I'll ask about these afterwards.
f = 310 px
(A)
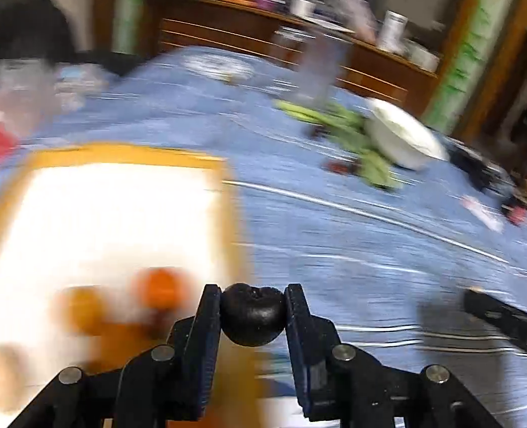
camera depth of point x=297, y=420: 16.8 cm
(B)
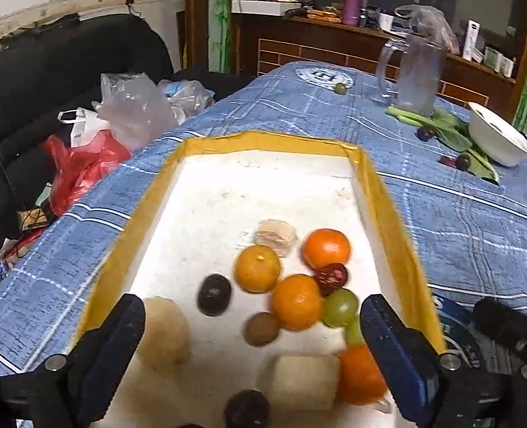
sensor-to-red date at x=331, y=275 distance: 20.0 cm
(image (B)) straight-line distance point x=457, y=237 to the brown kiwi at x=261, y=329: 22.4 cm
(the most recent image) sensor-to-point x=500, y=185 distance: 34.7 cm
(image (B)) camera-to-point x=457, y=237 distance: 26.9 cm
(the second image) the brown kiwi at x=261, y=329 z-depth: 17.3 cm
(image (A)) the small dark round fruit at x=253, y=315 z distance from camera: 10.7 cm
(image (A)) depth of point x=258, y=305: 10.9 cm
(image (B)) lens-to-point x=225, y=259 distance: 23.2 cm
